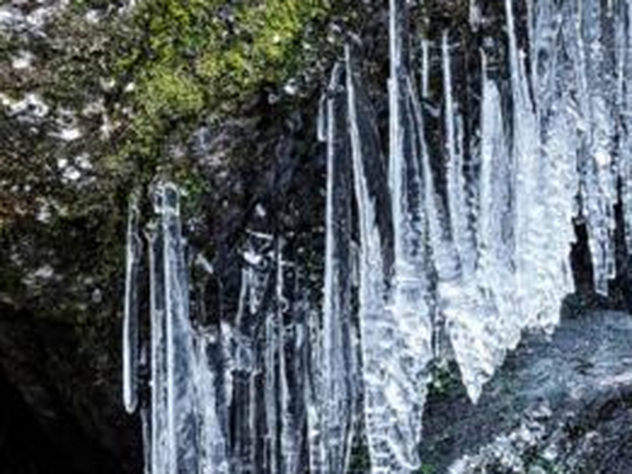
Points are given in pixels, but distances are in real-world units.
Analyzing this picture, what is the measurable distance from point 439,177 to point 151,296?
0.81 m

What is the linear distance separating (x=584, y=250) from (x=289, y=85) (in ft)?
4.34

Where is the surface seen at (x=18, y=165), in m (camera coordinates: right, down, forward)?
(-0.67, -0.16, 3.63)

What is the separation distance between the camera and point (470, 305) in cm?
407

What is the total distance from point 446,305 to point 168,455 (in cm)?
80

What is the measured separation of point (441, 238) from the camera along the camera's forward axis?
402cm

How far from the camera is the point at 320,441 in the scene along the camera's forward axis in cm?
395

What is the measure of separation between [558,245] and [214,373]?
98 centimetres

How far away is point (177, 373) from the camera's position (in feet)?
12.5

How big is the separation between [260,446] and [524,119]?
107cm

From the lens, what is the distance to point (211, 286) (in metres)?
3.85

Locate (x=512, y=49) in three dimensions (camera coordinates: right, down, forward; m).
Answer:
(0.50, -0.48, 4.09)

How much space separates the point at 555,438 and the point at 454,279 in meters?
0.47

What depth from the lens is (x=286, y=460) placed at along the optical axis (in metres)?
3.95

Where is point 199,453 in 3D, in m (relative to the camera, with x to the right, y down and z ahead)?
(-0.28, 0.52, 3.86)

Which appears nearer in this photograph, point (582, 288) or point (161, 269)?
point (161, 269)

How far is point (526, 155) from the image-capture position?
4.16 metres

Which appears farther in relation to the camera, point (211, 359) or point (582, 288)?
point (582, 288)

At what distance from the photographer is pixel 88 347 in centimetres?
395

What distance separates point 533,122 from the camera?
4.16 metres
